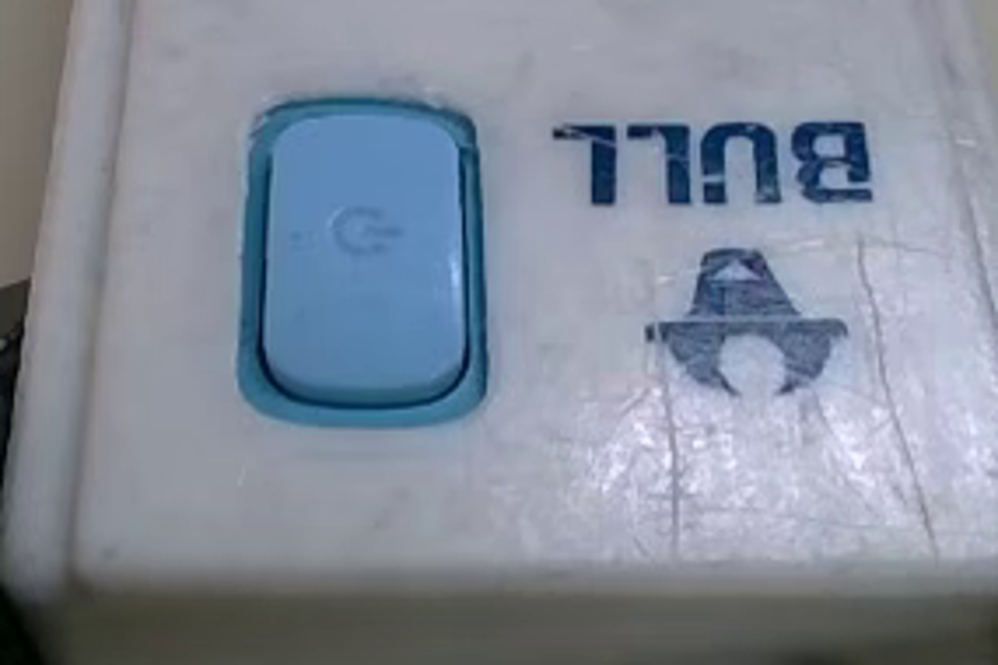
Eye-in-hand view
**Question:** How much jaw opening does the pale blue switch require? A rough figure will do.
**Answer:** 1cm.

